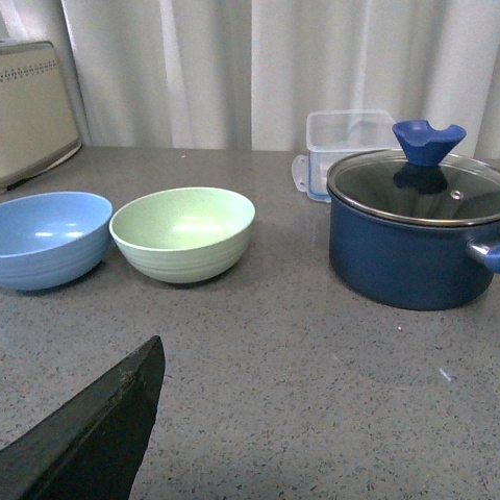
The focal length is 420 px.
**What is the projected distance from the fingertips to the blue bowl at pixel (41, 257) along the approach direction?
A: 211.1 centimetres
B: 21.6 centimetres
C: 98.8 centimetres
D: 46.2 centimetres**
B: 21.6 centimetres

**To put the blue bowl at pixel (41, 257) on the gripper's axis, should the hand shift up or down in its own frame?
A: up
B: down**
B: down

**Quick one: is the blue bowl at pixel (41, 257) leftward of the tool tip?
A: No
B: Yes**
B: Yes

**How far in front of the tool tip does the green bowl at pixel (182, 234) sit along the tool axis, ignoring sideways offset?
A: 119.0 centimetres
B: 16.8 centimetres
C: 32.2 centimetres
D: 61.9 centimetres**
C: 32.2 centimetres

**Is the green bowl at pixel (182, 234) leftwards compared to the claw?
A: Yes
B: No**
A: Yes

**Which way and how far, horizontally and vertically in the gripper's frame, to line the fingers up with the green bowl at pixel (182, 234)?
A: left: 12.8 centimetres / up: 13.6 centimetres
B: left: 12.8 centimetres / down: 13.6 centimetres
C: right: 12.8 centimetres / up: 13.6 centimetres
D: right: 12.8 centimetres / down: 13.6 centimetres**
B: left: 12.8 centimetres / down: 13.6 centimetres

